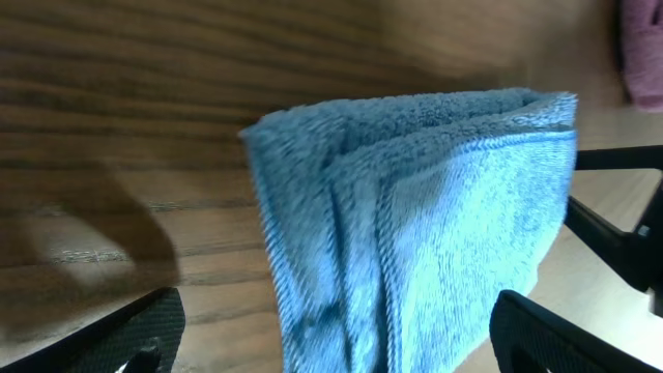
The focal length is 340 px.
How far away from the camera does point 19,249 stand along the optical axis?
82 mm

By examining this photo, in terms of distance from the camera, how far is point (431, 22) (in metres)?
0.144

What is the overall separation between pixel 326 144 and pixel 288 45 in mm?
36

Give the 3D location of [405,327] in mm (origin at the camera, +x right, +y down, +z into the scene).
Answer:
(26, 51, 123)

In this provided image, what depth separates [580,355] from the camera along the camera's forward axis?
0.061 m

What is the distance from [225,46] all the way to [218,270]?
0.072 meters

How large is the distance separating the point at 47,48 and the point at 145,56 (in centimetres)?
2.0

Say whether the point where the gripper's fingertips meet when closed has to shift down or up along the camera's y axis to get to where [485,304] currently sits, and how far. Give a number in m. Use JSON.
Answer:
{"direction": "down", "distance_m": 0.019}

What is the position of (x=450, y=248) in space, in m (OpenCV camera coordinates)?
(0.045, 0.023, 0.131)

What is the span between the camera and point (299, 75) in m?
0.115

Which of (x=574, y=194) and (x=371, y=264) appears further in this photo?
(x=574, y=194)

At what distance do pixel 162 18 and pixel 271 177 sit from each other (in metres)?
0.052

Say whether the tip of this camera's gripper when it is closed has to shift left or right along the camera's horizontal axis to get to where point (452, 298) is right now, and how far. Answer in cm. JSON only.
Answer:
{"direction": "right", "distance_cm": 4.9}

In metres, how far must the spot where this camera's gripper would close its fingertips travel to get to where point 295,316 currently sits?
0.024

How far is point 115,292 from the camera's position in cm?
9.6

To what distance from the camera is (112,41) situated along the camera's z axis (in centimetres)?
8.3

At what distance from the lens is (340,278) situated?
0.111 m

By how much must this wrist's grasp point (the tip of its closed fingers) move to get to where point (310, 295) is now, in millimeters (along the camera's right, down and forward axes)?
(-7, 2, 17)

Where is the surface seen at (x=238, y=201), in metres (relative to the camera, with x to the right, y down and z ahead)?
(-0.032, 0.005, 0.112)

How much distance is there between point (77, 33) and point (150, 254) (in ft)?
0.198

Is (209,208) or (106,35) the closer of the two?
(106,35)

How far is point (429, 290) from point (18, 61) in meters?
0.137

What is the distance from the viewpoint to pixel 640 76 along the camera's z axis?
0.262 meters

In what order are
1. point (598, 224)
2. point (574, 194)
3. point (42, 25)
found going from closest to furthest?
1. point (42, 25)
2. point (598, 224)
3. point (574, 194)

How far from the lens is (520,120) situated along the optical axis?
14.4 cm

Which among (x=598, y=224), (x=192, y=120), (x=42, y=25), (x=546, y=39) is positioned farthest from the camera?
(x=546, y=39)

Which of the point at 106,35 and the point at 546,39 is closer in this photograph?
the point at 106,35
